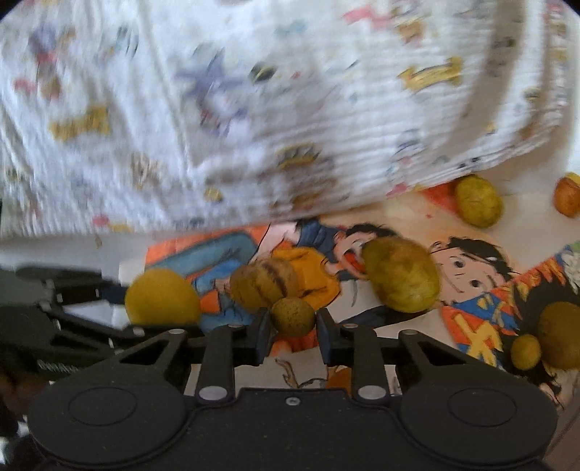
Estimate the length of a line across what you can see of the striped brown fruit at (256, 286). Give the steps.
Actual span ≈ 5.1 cm
Opposite edges: (230, 296), (296, 273)
Span in pixels = √((296 − 230)² + (296 − 273)²) = 70 px
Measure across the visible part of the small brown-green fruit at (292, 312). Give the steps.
Actual span ≈ 2.0 cm
Opposite edges: (291, 297), (294, 337)
Span in pixels = √((294 − 291)² + (337 − 297)²) = 40 px
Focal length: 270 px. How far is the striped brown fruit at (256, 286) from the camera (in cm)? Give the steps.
Depth = focal length × actual span / span in pixels = 270 × 5.1 / 70 = 19.7 cm
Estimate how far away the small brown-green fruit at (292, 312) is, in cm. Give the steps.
Depth = focal length × actual span / span in pixels = 270 × 2.0 / 40 = 13.5 cm
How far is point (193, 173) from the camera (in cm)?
20.5
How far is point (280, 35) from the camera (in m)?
0.147
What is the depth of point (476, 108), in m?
0.206
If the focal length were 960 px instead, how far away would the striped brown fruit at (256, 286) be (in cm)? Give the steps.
Depth = focal length × actual span / span in pixels = 960 × 5.1 / 70 = 69.9 cm
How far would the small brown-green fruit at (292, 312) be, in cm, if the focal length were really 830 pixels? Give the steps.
Depth = focal length × actual span / span in pixels = 830 × 2.0 / 40 = 41.5 cm
